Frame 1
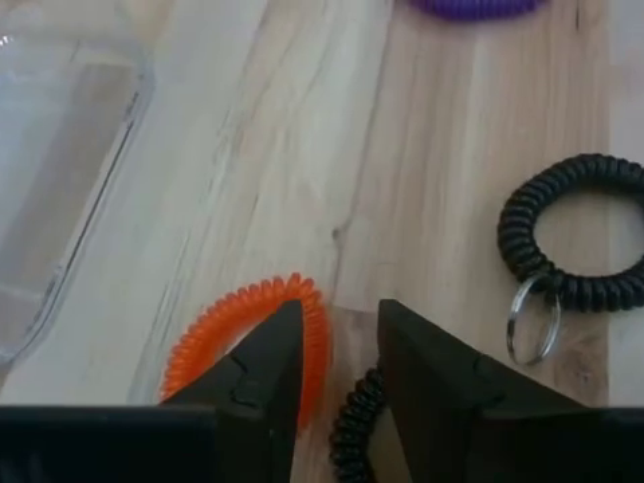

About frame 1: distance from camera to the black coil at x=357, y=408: 116 mm
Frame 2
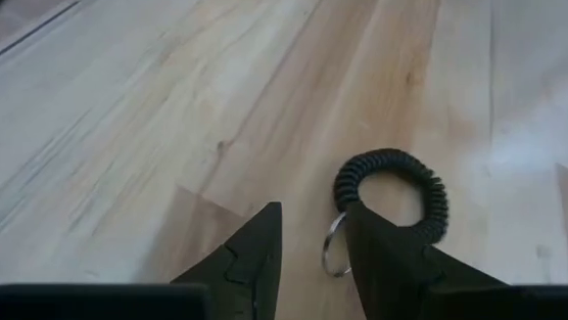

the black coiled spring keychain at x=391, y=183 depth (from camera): 147 mm
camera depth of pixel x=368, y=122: 163 mm
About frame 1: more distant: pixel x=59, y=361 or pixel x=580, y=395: Pixel x=59, y=361
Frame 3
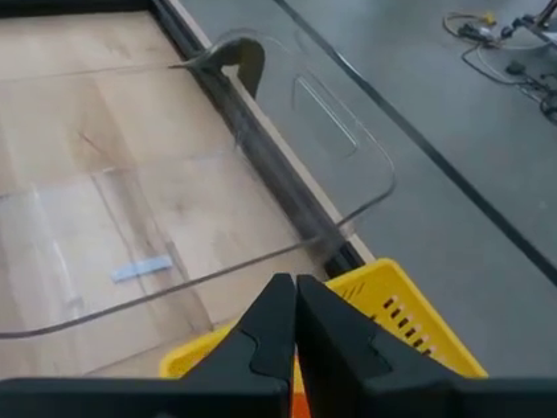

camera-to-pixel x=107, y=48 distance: 425 mm
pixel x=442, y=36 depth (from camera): 2684 mm
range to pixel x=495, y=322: 1381 mm
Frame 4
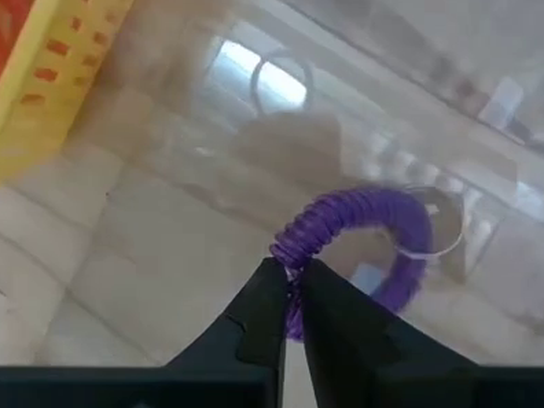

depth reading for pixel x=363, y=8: 139 mm
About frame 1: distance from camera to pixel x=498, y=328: 124 mm
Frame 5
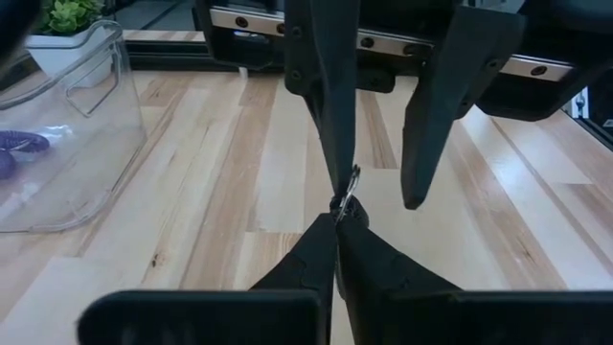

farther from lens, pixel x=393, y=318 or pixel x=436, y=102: Pixel x=436, y=102
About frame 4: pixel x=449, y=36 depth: 138 mm
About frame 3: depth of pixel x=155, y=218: 308 mm
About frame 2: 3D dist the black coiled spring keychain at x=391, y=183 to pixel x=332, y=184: 29 mm
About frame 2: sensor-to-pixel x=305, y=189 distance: 134 mm
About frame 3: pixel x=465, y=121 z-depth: 2126 mm
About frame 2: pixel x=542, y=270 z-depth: 146 mm
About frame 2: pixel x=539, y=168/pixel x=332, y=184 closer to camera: Pixel x=332, y=184
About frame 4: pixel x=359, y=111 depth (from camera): 142 mm
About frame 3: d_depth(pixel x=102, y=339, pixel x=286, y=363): 180 mm
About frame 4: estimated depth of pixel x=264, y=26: 140 mm
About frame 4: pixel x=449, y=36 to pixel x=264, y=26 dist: 57 mm
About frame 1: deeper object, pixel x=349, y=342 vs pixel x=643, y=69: Pixel x=643, y=69
